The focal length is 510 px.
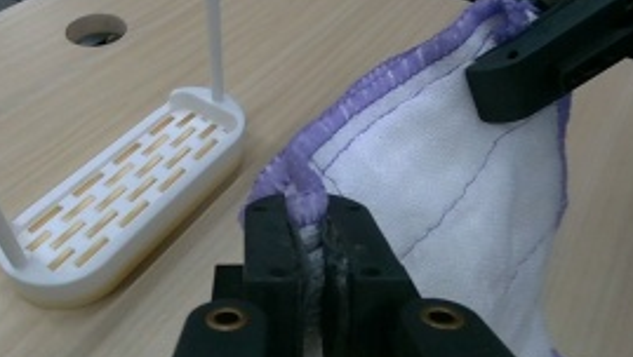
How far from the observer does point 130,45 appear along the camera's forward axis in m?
0.393

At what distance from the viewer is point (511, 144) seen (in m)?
0.144

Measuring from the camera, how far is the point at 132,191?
0.280 metres

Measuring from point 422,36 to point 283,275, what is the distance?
1.309 feet

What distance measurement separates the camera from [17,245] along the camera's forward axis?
0.709ft

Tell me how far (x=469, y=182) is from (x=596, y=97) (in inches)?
13.16

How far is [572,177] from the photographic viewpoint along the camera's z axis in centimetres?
35.1

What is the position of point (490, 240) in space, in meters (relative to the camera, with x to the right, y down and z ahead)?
(0.042, 0.015, 0.129)

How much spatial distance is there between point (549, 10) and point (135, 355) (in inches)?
8.37

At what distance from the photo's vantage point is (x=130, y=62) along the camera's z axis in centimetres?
38.0

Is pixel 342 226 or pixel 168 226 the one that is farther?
pixel 168 226

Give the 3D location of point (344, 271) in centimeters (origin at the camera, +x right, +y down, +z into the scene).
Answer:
(0.4, 1.4, 7.8)

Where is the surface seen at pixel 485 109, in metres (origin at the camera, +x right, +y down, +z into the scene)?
(0.046, -0.019, 0.146)

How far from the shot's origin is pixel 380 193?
0.115 metres

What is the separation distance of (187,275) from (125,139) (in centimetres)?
9.8

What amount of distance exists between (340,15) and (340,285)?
0.407 metres

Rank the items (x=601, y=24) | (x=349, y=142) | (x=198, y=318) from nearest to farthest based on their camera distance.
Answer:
(x=198, y=318) < (x=349, y=142) < (x=601, y=24)

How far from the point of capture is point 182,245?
275mm

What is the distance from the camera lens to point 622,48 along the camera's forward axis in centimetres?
14.2

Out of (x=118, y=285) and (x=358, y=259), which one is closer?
(x=358, y=259)

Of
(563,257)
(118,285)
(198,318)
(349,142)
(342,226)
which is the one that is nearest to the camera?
(198,318)

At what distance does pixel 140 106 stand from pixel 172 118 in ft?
0.125

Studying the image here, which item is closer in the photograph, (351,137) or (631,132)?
(351,137)
